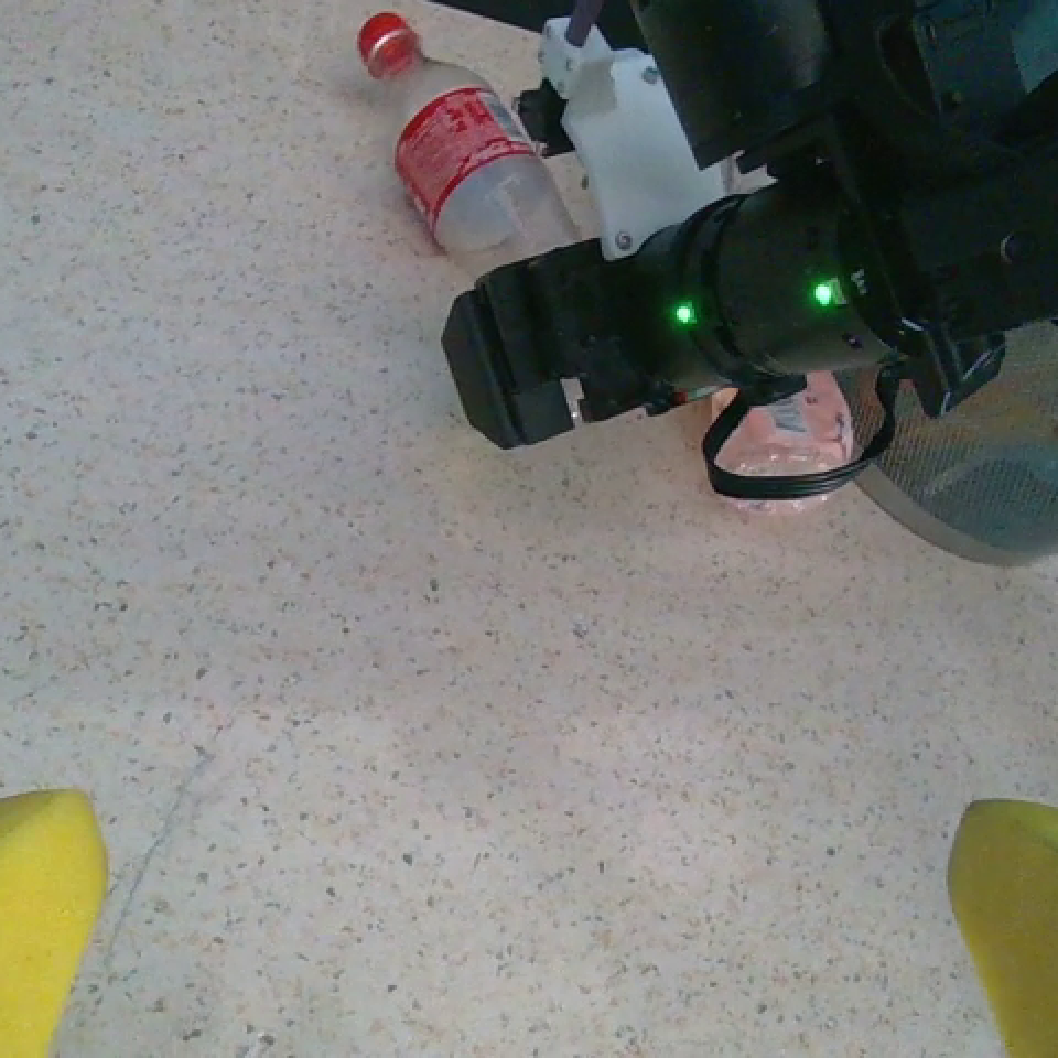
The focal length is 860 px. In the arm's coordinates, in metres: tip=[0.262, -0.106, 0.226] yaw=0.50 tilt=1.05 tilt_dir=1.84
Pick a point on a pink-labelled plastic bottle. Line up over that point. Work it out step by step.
Pink-labelled plastic bottle: at (799, 435)
Spot straight below the gripper: (276, 964)
Error right in the image: about 0.186 m
Error up in the image: about 0.209 m
Image right, in the arm's axes = (cos(yaw), sin(yaw)) = (cos(0.50), sin(0.50)) = (0.878, 0.479)
Image up, in the arm's axes = (-sin(yaw), cos(yaw)) = (-0.479, 0.878)
Move = error right * image right + error up * image up = 0.186 * (0.878, 0.479) + 0.209 * (-0.479, 0.878) = (0.063, 0.273) m
New position = tip + move = (0.262, -0.106) + (0.063, 0.273) = (0.325, 0.167) m
Distance to move = sqrt(0.063^2 + 0.273^2) = 0.280 m
Lined up before the move (within 0.02 m)? 0.280 >= 0.02, so no
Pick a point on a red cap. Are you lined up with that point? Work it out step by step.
Red cap: at (386, 38)
Spot straight below the gripper: (276, 964)
Error right in the image: about -0.013 m, ignoring height (the point only appears right of the landing spot because of the viewpoint)
Error up in the image: about 0.406 m
Image right, in the arm's axes = (cos(yaw), sin(yaw)) = (cos(0.50), sin(0.50)) = (0.878, 0.479)
Image up, in the arm's axes = (-sin(yaw), cos(yaw)) = (-0.479, 0.878)
Move = error right * image right + error up * image up = -0.013 * (0.878, 0.479) + 0.406 * (-0.479, 0.878) = (-0.206, 0.350) m
New position = tip + move = (0.262, -0.106) + (-0.206, 0.350) = (0.056, 0.244) m
Distance to move = sqrt((-0.206)^2 + 0.350^2) = 0.406 m
Lined up (within 0.02 m)? 0.406 >= 0.02, so no
